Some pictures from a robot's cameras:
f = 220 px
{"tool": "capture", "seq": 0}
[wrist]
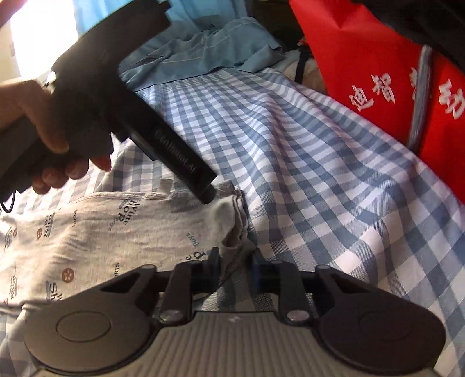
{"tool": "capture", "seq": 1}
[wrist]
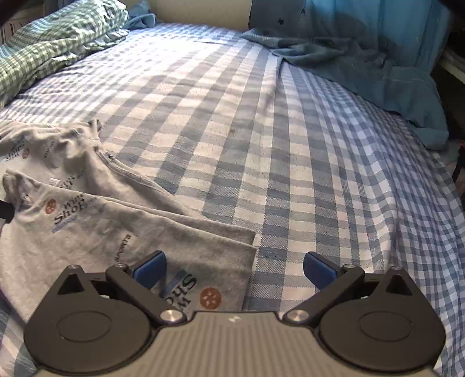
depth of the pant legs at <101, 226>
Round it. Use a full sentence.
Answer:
The pant legs at <101, 226> are at a depth of 17 centimeters.
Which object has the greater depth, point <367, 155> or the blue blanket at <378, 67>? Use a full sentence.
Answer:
Of point <367, 155> and the blue blanket at <378, 67>, the one farther from the camera is the blue blanket at <378, 67>.
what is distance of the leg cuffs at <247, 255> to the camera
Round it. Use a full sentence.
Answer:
The distance from the camera to the leg cuffs at <247, 255> is 17 centimeters.
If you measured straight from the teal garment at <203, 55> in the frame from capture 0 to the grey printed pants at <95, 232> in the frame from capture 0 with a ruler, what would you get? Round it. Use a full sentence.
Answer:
The distance from the teal garment at <203, 55> in the frame from capture 0 to the grey printed pants at <95, 232> in the frame from capture 0 is 89 centimeters.
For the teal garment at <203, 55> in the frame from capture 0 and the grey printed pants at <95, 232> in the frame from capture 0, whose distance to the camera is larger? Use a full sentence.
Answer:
Of the teal garment at <203, 55> in the frame from capture 0 and the grey printed pants at <95, 232> in the frame from capture 0, the more distant from the viewpoint is the teal garment.
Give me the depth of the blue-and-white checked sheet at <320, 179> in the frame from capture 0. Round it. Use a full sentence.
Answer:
Relative to the camera, the blue-and-white checked sheet at <320, 179> in the frame from capture 0 sits at a depth of 25 centimeters.
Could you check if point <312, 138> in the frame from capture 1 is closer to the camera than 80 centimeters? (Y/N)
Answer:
Y
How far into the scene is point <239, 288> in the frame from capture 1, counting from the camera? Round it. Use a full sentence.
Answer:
The z-distance from the camera to point <239, 288> in the frame from capture 1 is 16 centimeters.
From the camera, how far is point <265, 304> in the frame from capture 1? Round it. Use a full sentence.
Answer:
The camera depth at point <265, 304> in the frame from capture 1 is 17 centimeters.
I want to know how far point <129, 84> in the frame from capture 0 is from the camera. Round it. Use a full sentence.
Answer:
The camera depth at point <129, 84> in the frame from capture 0 is 71 centimeters.
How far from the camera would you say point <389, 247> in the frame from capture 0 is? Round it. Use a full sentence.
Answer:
Point <389, 247> in the frame from capture 0 lies at roughly 16 centimeters from the camera.
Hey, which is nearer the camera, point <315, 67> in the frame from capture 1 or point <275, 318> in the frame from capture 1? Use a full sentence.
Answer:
Of point <315, 67> in the frame from capture 1 and point <275, 318> in the frame from capture 1, the one in front from the camera's view is point <275, 318> in the frame from capture 1.
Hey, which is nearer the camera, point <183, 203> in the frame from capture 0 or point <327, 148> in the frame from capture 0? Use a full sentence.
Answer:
For point <183, 203> in the frame from capture 0 versus point <327, 148> in the frame from capture 0, closer to the camera is point <183, 203> in the frame from capture 0.
